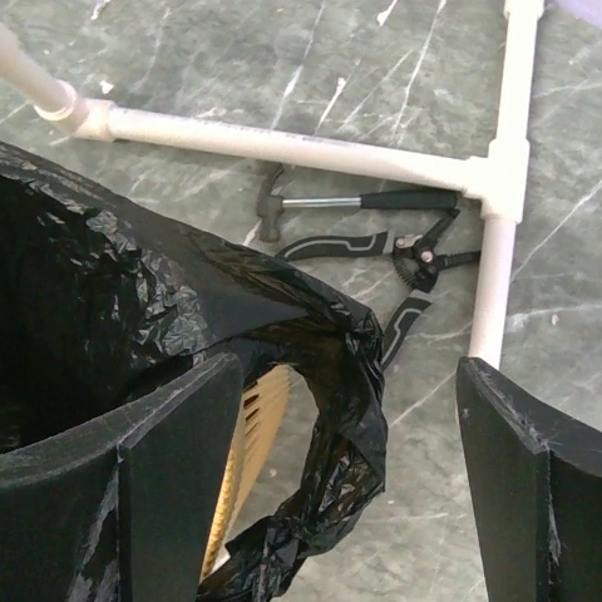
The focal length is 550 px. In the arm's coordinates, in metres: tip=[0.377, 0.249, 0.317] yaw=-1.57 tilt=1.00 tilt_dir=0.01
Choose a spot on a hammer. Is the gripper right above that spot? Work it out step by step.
Hammer: at (423, 200)
Going straight down, the gripper lands at: (370, 370)
Error right in the image ≈ 0.044 m
Error up in the image ≈ 0.142 m
Image right, in the arm's axes = (cos(yaw), sin(yaw)) = (cos(-1.57), sin(-1.57)) = (0.001, -1.000)
Image up, in the arm's axes = (-sin(yaw), cos(yaw)) = (1.000, 0.001)
Move = error right × image right + error up × image up = 0.044 × (0.001, -1.000) + 0.142 × (1.000, 0.001) = (0.142, -0.044) m
New position = tip + move = (0.377, 0.249) + (0.142, -0.044) = (0.519, 0.205) m
Distance to move = √(0.142² + (-0.044)²) = 0.149 m
Lined up (within 0.02 m)? 0.149 ≥ 0.02, so no
